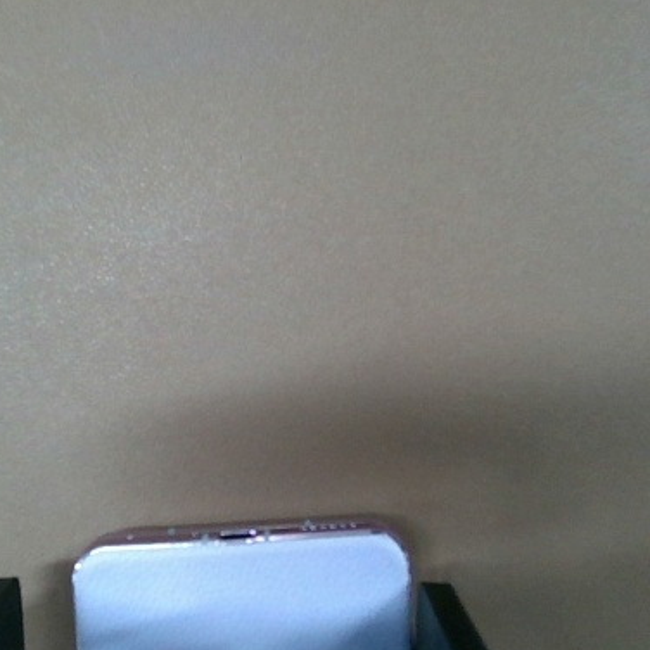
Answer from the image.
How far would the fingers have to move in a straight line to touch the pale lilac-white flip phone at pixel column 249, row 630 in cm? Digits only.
2.2

